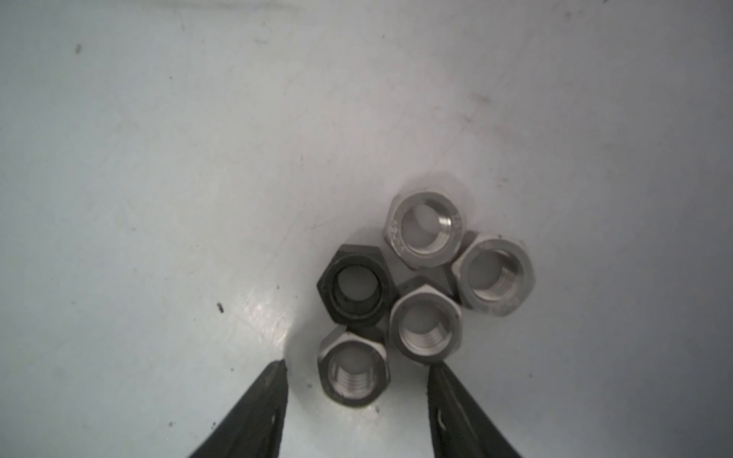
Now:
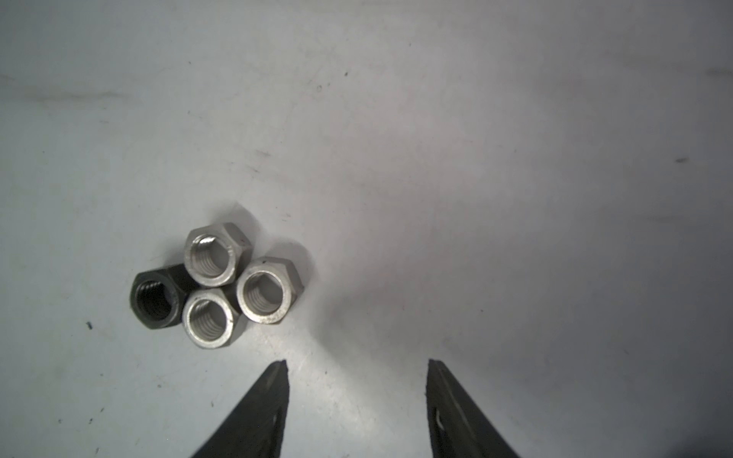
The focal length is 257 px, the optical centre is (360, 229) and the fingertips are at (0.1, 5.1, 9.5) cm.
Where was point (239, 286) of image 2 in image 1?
[464, 266]
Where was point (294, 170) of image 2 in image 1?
[519, 122]
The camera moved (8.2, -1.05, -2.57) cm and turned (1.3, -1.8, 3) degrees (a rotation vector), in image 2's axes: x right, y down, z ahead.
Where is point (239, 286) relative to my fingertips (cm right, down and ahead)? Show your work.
Same point in image 1: (464, 266)
Lens distortion: small
Without the rotation = (464, 266) rotated by (-1.3, 1.8, -3) degrees = (476, 267)
Parallax in x = 476 - 239 = 237 px
Pixels from centre = 476 - 360 = 116 px
Depth = (focal length · move right - pixels from centre · move ahead) / parallax = (257 · 8.2 - 116 · (-2.57)) / 237 = (2107.4 - (-298.12)) / 237 = 2405.52 / 237 = 10.1 cm
Right of the camera ≈ -4.8 cm
Down from the camera ≈ 2.1 cm
Offset = (right, down, depth) - fingertips = (-4.8, 2.1, 10.1) - (0.1, 5.1, 9.5) = (-4.9, -3.0, 0.6) cm
Between the fingers? no
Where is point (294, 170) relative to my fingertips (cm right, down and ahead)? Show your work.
Same point in image 1: (519, 122)
Lens distortion: small
Without the rotation = (519, 122) rotated by (-1.3, 1.8, -3) degrees = (523, 118)
Parallax in x = 523 - 294 = 229 px
Pixels from centre = 523 - 360 = 163 px
Depth = (focal length · move right - pixels from centre · move ahead) / parallax = (257 · 8.2 - 163 · (-2.57)) / 229 = (2107.4 - (-418.91)) / 229 = 2526.31 / 229 = 11.0 cm
Right of the camera ≈ -2.8 cm
Down from the camera ≈ -2.3 cm
Offset = (right, down, depth) - fingertips = (-2.8, -2.3, 11.0) - (0.1, 5.1, 9.5) = (-2.9, -7.4, 1.5) cm
Between the fingers? no
